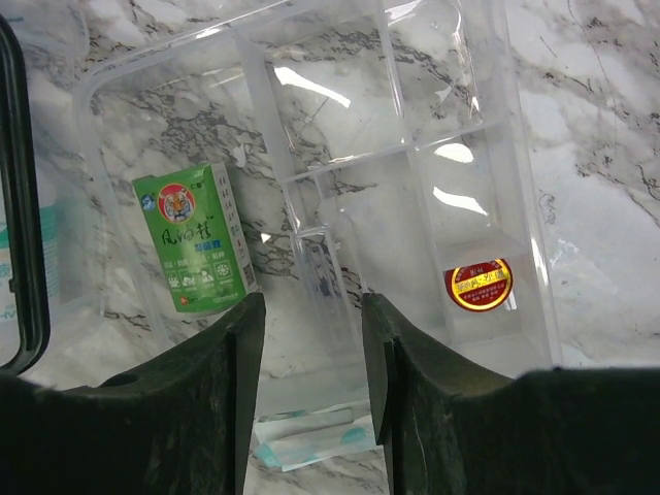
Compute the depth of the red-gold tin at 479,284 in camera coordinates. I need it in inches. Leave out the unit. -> 6.3
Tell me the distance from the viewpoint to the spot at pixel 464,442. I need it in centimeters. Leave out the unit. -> 5.0
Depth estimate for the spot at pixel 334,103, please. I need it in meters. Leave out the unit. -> 0.162
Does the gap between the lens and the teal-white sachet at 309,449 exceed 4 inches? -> yes
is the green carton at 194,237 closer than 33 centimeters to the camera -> yes
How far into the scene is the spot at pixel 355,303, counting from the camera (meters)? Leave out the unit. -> 0.181
